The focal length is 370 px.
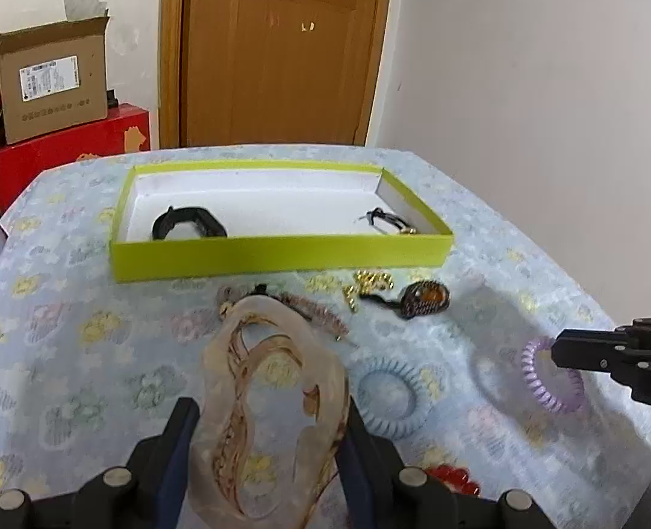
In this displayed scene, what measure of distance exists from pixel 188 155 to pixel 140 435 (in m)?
0.395

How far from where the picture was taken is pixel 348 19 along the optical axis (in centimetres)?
116.4

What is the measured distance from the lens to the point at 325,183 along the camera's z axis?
0.410 metres

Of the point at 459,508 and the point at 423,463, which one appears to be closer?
the point at 459,508

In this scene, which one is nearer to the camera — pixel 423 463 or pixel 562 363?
pixel 423 463

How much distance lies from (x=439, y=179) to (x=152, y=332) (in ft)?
1.560

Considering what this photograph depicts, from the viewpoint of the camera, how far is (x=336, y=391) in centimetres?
10.8

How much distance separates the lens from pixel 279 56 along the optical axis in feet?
3.500

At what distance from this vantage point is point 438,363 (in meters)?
0.229

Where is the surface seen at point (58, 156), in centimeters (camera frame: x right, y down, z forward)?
(-56.5, -25.9, 62.9)

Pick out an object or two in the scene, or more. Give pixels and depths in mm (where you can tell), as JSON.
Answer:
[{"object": "black band", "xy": [186, 225]}, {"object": "green tray", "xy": [280, 257], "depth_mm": 268}, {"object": "black corded bracelet", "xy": [390, 219]}]

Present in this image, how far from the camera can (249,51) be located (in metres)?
0.981

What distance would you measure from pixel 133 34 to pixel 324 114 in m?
0.768

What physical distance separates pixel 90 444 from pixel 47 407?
3.6cm

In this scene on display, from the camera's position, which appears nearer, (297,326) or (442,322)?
(297,326)

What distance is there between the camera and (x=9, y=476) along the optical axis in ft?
0.341

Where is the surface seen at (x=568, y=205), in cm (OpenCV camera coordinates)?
(82.2, -21.8, 103.3)

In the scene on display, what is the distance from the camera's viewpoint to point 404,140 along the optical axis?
1528 mm
